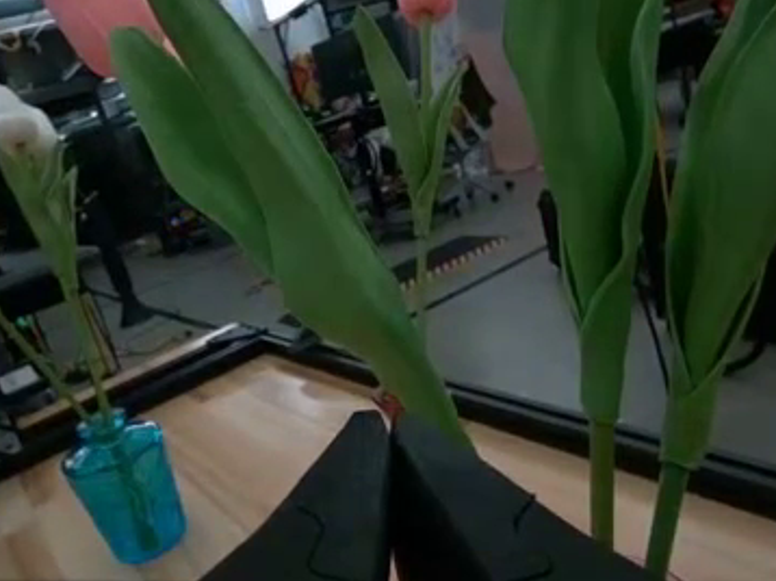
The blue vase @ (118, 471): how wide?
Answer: From the image, the width of the blue vase @ (118, 471) is estimated at 6.3cm.
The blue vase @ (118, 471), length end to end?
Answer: The real-world length of the blue vase @ (118, 471) comes to approximately 10.4cm.
